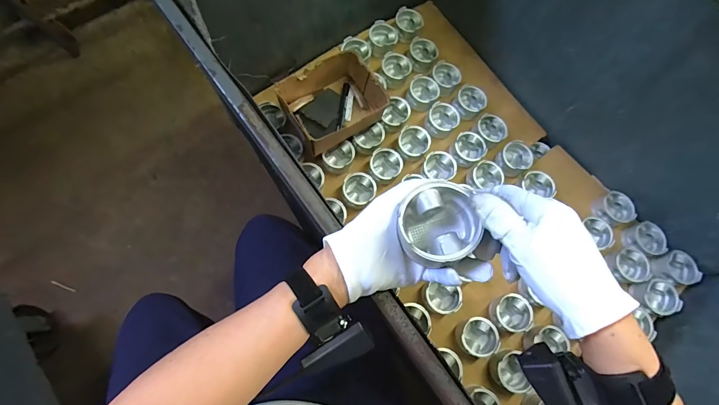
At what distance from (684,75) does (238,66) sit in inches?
35.01

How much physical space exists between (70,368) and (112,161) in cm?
60.5

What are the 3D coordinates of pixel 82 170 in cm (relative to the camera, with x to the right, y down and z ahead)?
(-92.2, -10.7, 110.4)

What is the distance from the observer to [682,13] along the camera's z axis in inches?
21.88

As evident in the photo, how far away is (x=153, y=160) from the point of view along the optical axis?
1.098 meters

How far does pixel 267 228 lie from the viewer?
0.563 m

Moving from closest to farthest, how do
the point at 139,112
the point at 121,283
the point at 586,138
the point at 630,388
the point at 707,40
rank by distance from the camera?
1. the point at 630,388
2. the point at 707,40
3. the point at 586,138
4. the point at 121,283
5. the point at 139,112

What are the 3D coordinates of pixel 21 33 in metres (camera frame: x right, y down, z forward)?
(-1.108, -0.552, 1.087)

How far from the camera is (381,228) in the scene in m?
0.325

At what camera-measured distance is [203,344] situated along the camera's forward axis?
27.8 cm

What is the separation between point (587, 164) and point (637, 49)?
30.0 centimetres

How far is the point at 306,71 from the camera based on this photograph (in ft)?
2.480

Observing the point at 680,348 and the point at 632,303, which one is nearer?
the point at 632,303

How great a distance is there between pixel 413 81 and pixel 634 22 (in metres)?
0.445

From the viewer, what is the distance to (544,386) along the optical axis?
28.0cm

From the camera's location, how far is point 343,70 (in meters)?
0.811

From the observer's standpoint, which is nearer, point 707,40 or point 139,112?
point 707,40

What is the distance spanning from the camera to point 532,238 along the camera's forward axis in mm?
267

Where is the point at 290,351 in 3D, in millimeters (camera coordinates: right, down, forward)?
(-63, 137, 305)

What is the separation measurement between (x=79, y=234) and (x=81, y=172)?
23.2 centimetres

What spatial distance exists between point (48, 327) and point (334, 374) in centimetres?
92.9

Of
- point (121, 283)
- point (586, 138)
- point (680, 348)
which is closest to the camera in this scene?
point (680, 348)
